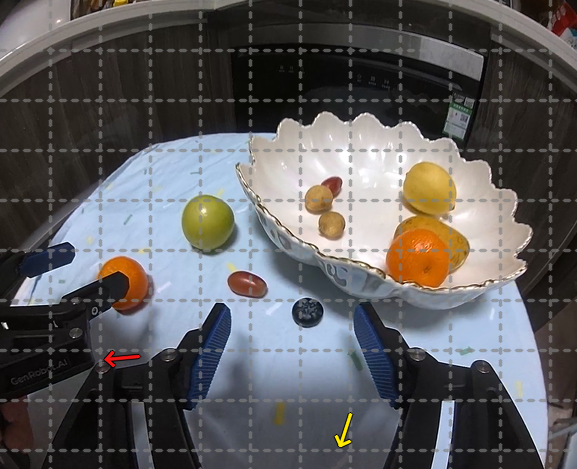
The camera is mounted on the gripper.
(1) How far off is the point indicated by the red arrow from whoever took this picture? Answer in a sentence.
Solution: The point indicated by the red arrow sits 13.1 centimeters from the camera.
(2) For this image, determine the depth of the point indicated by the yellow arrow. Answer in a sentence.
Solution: The distance from the camera to the point indicated by the yellow arrow comes out to 10.0 centimeters.
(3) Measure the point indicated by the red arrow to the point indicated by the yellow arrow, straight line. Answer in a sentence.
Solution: The distance separating the point indicated by the red arrow and the point indicated by the yellow arrow is roughly 17.8 centimeters.
